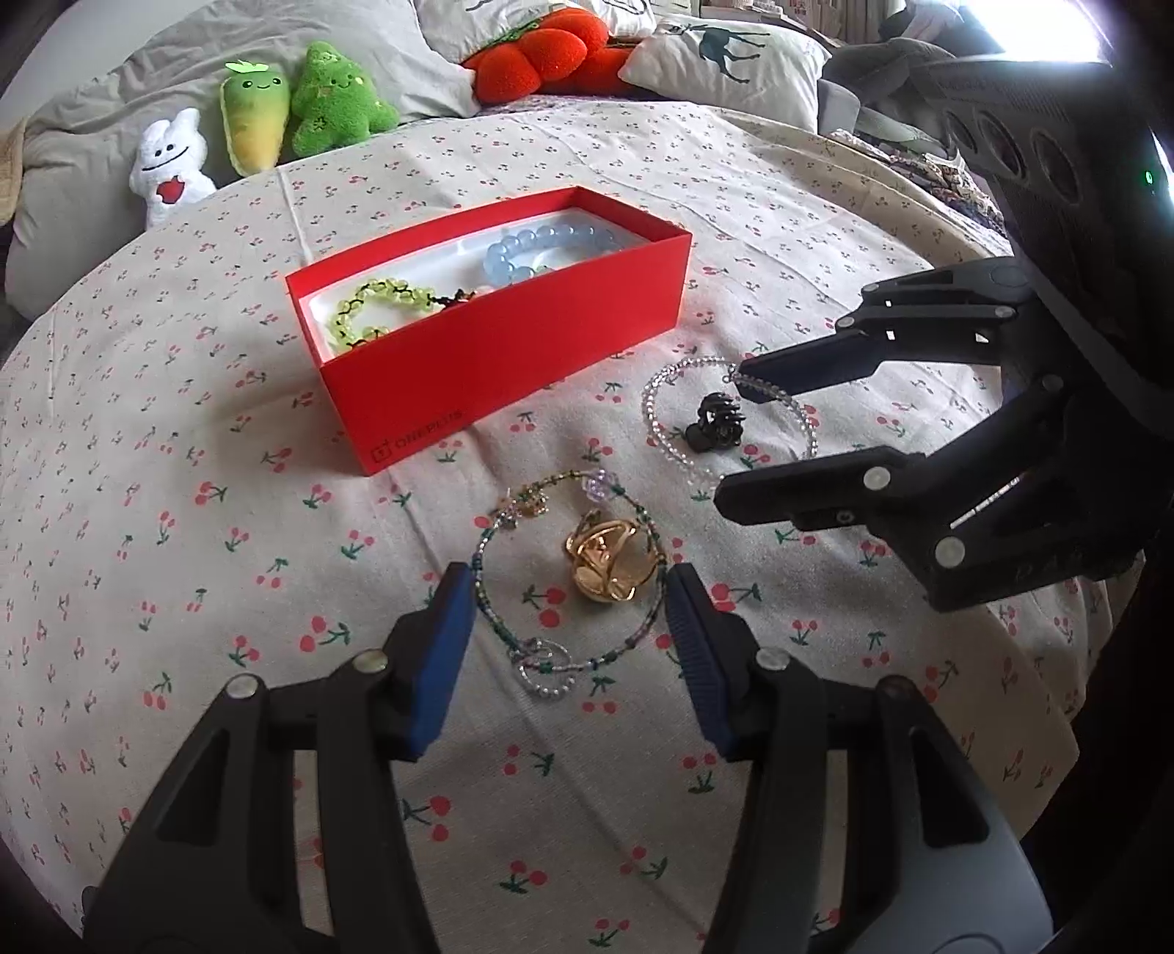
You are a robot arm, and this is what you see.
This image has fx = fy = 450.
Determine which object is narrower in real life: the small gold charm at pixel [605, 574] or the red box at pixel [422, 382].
The small gold charm.
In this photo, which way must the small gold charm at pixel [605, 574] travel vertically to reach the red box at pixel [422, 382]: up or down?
Up.
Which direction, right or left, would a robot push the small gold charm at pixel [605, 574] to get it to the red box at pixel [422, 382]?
Left.
